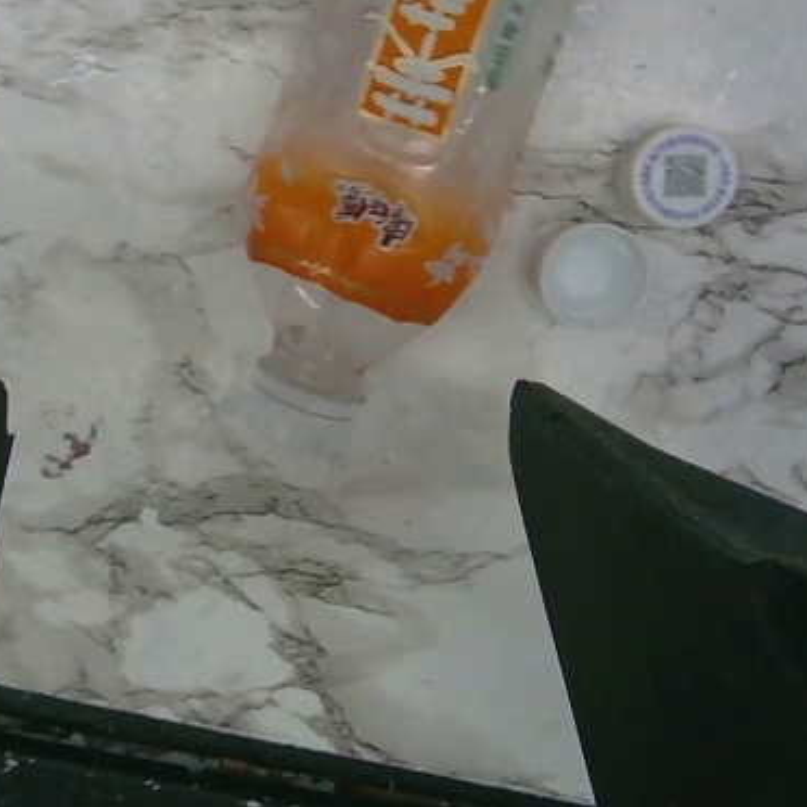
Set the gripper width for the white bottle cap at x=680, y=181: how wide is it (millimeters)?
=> Side to side, the width of the white bottle cap at x=680, y=181 is about 32 millimeters.
